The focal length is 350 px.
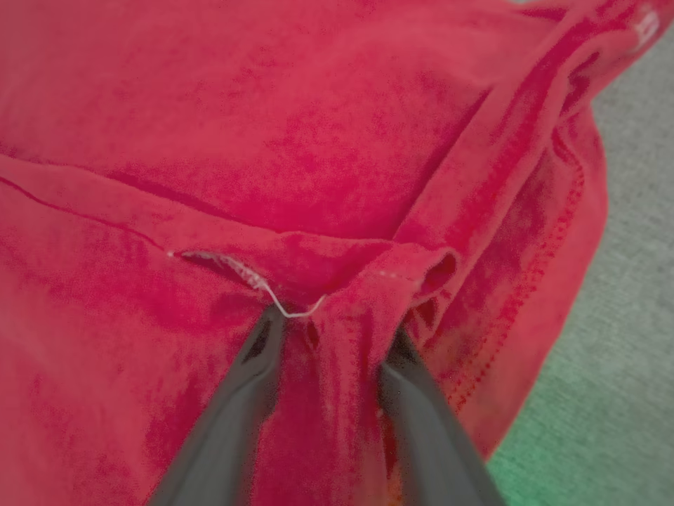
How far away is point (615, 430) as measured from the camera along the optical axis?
9.0 cm

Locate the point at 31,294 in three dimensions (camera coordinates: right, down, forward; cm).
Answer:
(-10.9, 1.5, 11.6)

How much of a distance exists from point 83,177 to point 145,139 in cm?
2.6

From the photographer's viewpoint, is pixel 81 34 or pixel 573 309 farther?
pixel 81 34

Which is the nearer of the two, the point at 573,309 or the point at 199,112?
the point at 573,309

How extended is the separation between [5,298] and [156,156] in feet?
0.248

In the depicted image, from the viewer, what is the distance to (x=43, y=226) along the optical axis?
4.81 inches

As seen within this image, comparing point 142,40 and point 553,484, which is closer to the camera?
point 553,484

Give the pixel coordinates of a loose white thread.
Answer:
[302,315]

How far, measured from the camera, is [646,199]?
102 mm

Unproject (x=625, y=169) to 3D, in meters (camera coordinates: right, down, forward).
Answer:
(0.084, -0.025, 0.104)

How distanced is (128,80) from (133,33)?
0.068ft

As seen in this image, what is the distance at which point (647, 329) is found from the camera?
9.4 cm

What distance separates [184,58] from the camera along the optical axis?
132mm

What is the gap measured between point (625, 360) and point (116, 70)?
0.200 meters

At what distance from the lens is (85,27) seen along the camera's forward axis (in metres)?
0.140

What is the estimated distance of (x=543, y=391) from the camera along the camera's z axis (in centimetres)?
9.1

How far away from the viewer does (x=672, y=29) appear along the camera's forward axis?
0.115 metres
